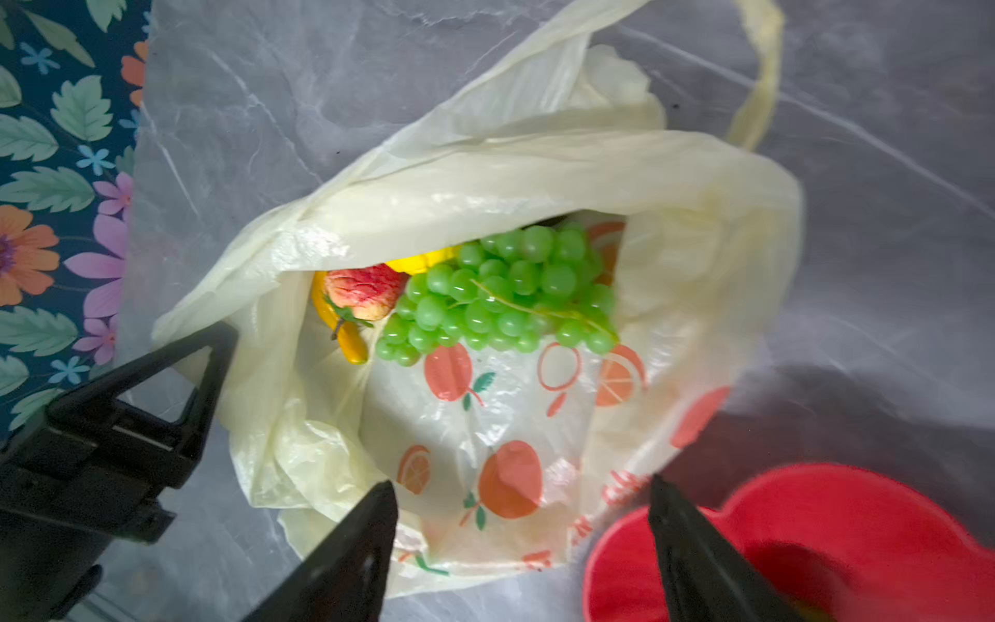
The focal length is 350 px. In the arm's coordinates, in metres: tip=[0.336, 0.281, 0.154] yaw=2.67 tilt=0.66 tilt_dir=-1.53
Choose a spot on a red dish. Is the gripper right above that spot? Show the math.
Red dish: at (851, 542)
Where the gripper would land: (589, 411)
Error right in the picture: about 0.126 m
Error up in the picture: about -0.048 m
Picture right, in the arm's axes = (cos(yaw), sin(yaw)) = (cos(2.67), sin(2.67)) = (-0.891, 0.454)
Picture up, in the arm's axes = (-sin(yaw), cos(yaw)) = (-0.454, -0.891)
Move = error right * picture right + error up * picture up = 0.126 * (-0.891, 0.454) + (-0.048) * (-0.454, -0.891) = (-0.090, 0.100) m
Target = tip + move = (0.336, 0.281) + (-0.090, 0.100) = (0.246, 0.381) m
Distance to move = sqrt((-0.090)^2 + 0.100^2) = 0.135 m
Lined up (within 0.02 m)? 0.135 >= 0.02, so no
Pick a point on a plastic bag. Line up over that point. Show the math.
Plastic bag: at (516, 461)
Where the gripper would land: (589, 411)
Error right in the picture: about -0.049 m
Error up in the picture: about -0.034 m
Picture right, in the arm's axes = (cos(yaw), sin(yaw)) = (cos(2.67), sin(2.67)) = (-0.891, 0.454)
Picture up, in the arm's axes = (-sin(yaw), cos(yaw)) = (-0.454, -0.891)
Move = error right * picture right + error up * picture up = -0.049 * (-0.891, 0.454) + (-0.034) * (-0.454, -0.891) = (0.059, 0.008) m
Target = tip + move = (0.336, 0.281) + (0.059, 0.008) = (0.395, 0.289) m
Distance to move = sqrt(0.059^2 + 0.008^2) = 0.060 m
Already lined up (within 0.02 m)? 0.060 >= 0.02, so no
